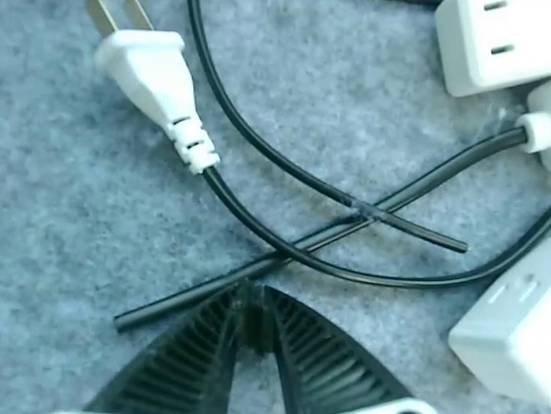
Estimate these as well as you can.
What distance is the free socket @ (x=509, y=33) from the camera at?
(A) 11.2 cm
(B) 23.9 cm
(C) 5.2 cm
A
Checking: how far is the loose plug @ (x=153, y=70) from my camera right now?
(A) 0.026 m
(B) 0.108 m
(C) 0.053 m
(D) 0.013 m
B
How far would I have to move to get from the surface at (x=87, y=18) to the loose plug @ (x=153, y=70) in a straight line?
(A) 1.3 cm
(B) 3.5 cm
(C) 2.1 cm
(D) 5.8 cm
B
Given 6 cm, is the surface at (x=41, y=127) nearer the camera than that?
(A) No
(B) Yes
A
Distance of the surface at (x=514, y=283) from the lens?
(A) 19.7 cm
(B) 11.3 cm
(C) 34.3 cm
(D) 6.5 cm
B
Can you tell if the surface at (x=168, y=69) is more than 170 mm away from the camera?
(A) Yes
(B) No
B
